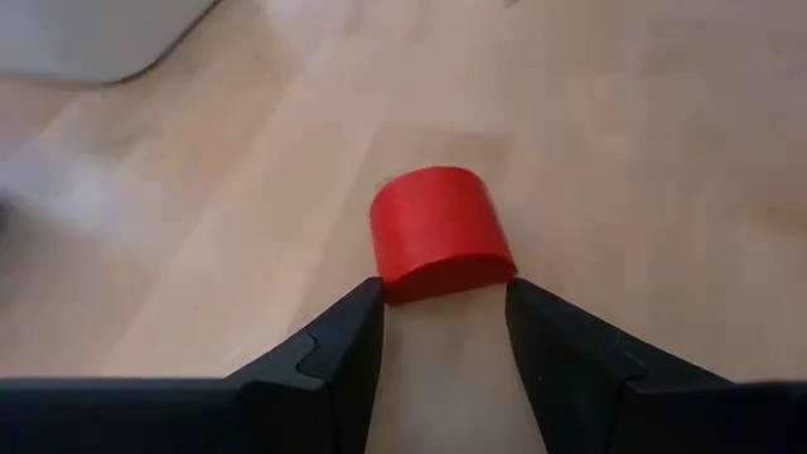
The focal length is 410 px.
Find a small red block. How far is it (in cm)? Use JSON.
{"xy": [439, 232], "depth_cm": 10.7}
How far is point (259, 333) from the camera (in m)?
0.112
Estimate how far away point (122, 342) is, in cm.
11.4
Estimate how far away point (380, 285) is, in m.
0.101
